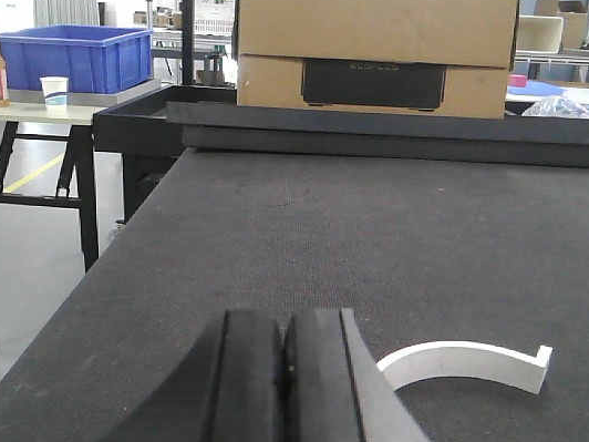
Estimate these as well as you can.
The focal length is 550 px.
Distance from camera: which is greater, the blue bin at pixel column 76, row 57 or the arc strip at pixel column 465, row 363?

From the camera's viewpoint, the farther of the blue bin at pixel column 76, row 57 and the arc strip at pixel column 465, row 363 is the blue bin.

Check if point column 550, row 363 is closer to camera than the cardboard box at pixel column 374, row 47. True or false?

True.

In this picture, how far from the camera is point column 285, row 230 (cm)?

In this image, the depth of point column 285, row 230 is roughly 62 centimetres.

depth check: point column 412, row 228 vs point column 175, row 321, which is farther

Comparing point column 175, row 321 and point column 412, row 228, the more distant object is point column 412, row 228.

